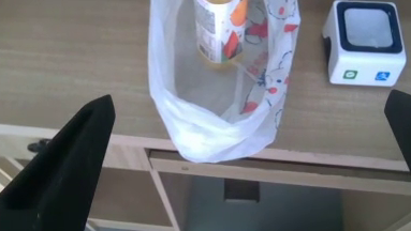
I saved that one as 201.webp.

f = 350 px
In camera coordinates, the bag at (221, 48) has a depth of 47.5 centimetres.
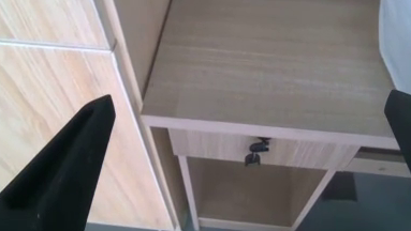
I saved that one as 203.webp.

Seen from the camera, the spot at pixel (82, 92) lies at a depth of 46.1 centimetres.
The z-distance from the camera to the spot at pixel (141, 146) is 57.0 centimetres.
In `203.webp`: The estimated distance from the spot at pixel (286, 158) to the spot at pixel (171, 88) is 21.0 centimetres.
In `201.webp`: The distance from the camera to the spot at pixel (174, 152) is 53.5 centimetres.
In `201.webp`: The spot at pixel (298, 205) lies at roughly 109.0 centimetres from the camera.
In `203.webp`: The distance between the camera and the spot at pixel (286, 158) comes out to 54.9 centimetres.
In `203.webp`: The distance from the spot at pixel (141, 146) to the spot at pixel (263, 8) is 30.0 centimetres.
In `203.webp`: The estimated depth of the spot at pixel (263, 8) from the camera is 57.8 centimetres.
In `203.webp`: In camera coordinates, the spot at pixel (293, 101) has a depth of 47.6 centimetres.
